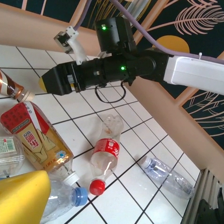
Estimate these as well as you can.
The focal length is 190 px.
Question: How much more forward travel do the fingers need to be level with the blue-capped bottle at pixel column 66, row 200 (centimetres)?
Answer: 14.8 centimetres

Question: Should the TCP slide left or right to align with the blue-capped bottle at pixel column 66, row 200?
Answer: Left

